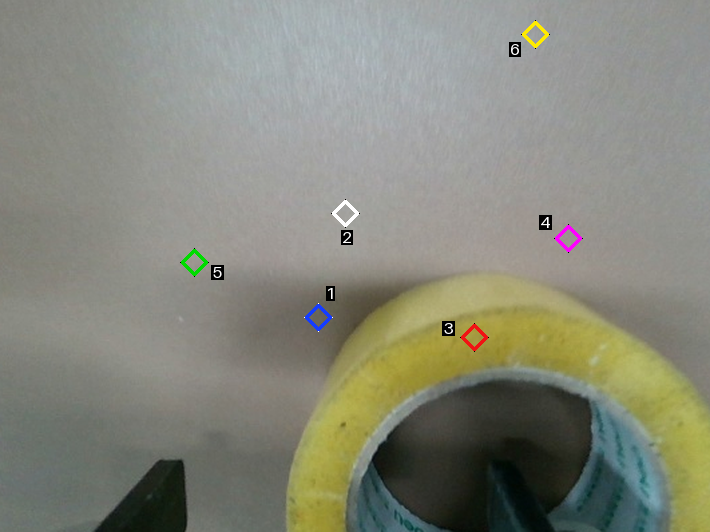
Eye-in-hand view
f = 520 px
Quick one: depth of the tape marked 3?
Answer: 4.5 in
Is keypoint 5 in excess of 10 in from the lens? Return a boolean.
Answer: False
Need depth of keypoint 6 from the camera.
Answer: 6.0 in
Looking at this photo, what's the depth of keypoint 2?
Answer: 6.4 in
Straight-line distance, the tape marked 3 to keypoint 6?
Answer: 3.8 in
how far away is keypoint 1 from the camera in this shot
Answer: 6.7 in
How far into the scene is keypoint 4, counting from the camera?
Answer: 6.3 in
